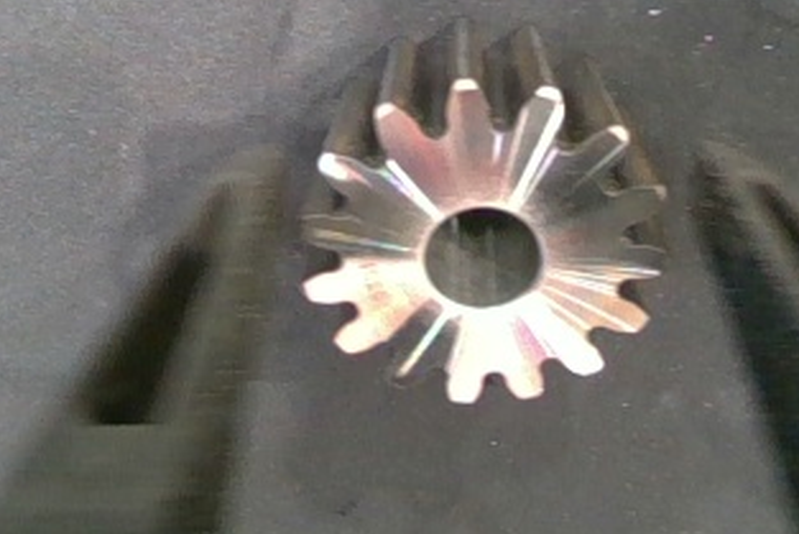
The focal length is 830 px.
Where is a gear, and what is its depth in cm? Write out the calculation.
Location: (486, 208)
Endpoints: (320, 165), (659, 262)
Apparent span = √((659 - 320)² + (262 - 165)²) = 353 px
Actual span ≈ 4.4 cm
Distance = focal length · actual span / apparent span = 830 · 4.4 / 353 = 10.3 cm
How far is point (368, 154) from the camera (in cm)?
10.4
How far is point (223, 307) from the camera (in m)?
0.092
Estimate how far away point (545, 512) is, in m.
0.174
